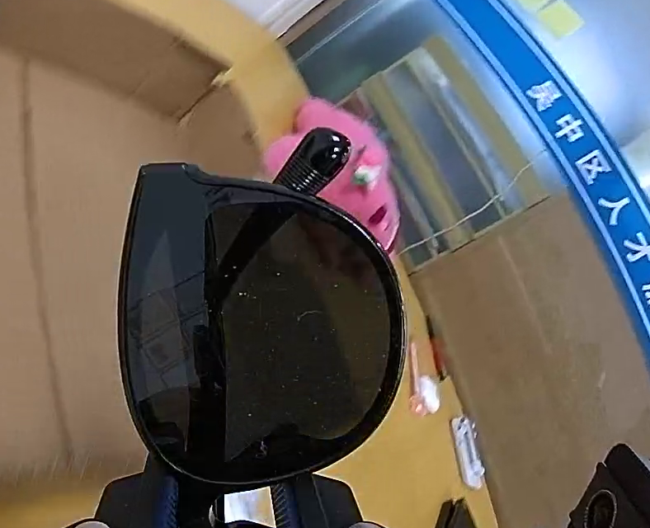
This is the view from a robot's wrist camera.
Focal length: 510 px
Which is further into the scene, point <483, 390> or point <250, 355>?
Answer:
Point <483, 390>
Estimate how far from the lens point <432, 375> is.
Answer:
~0.745 meters
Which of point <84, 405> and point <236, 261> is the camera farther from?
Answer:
Point <84, 405>
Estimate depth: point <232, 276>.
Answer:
~0.088 meters
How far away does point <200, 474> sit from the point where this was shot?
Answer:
~0.087 meters
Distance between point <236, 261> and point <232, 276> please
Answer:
~0.003 meters
